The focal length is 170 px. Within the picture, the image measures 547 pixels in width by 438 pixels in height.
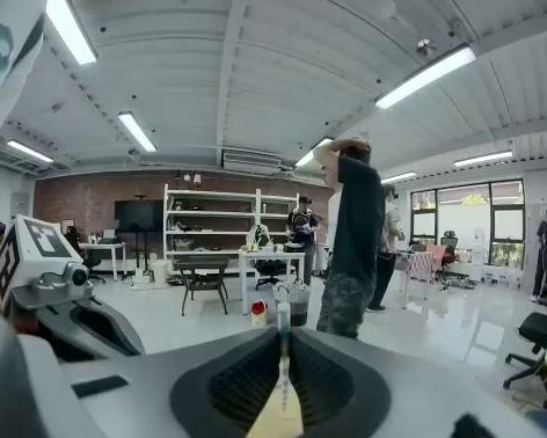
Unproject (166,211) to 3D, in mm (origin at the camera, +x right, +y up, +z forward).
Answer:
(-2323, 209, 3546)

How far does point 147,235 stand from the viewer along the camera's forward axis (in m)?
3.857

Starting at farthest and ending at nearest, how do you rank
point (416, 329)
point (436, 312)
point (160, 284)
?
point (160, 284)
point (436, 312)
point (416, 329)

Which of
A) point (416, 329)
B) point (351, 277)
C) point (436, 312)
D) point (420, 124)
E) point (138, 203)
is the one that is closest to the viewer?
point (351, 277)

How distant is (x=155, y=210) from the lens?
12.559ft

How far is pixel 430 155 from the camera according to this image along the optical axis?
2913mm

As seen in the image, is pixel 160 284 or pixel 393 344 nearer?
pixel 393 344

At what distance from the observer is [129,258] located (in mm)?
3618

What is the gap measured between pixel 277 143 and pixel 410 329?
4.009m

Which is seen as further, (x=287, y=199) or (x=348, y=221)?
(x=287, y=199)

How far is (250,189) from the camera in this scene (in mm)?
4723

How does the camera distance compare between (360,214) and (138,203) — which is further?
(138,203)

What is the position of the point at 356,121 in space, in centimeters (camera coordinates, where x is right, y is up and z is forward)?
(128.4, 159.9, 249.9)

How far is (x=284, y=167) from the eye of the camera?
4.530 meters

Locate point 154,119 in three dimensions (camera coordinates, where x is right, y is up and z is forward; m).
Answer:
(-2.120, 1.820, 2.697)

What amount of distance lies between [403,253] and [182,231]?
13.642ft

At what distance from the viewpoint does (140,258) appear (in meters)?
3.686

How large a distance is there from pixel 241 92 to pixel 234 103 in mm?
289

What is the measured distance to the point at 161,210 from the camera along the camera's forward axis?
3861 mm

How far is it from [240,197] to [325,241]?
2.805 metres

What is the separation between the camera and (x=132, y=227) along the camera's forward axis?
3.647 metres

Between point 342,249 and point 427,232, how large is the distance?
17.756 ft

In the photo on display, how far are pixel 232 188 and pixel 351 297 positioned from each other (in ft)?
14.089
